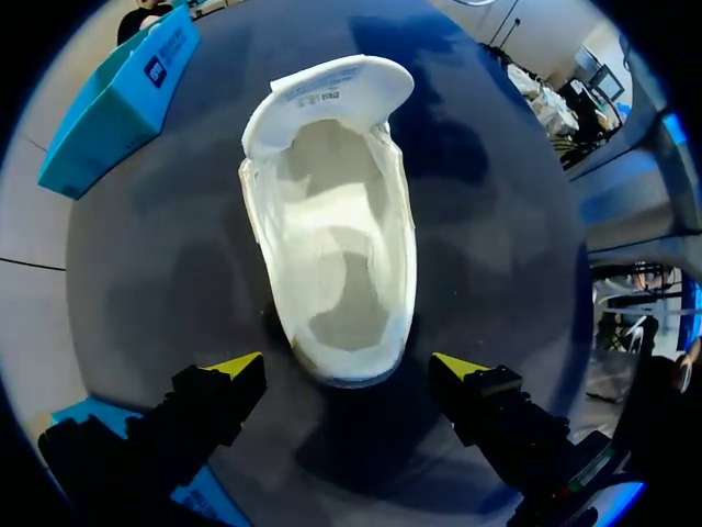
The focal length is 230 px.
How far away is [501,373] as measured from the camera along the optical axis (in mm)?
64

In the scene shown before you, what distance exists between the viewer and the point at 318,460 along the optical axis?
19.3cm

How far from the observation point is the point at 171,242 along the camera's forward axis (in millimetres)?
207

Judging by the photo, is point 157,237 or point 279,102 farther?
point 157,237

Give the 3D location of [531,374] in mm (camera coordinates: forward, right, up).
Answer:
(210, 240, -139)

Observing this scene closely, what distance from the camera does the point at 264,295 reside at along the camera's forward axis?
0.680ft

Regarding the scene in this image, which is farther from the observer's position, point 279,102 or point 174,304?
point 174,304

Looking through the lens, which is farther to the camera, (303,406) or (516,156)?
(516,156)

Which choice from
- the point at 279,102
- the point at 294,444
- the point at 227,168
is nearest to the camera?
the point at 279,102

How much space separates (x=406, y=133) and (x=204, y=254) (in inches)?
10.21

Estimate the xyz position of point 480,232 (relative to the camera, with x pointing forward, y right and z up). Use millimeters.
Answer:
(222, 144, 40)

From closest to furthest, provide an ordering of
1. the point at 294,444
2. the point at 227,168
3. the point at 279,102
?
the point at 279,102, the point at 294,444, the point at 227,168

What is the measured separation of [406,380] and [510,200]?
24.4cm

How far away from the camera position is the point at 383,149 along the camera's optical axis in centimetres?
11.4

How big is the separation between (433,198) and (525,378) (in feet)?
0.843

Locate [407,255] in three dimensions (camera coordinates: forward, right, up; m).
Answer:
(0.117, 0.030, 0.007)

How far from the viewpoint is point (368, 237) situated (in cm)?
21.1

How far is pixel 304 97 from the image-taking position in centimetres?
7.7

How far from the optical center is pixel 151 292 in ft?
0.660

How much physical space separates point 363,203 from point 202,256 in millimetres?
174

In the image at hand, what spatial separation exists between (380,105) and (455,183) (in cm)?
16.5

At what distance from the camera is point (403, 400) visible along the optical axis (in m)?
0.204

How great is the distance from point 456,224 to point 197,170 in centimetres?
30.1
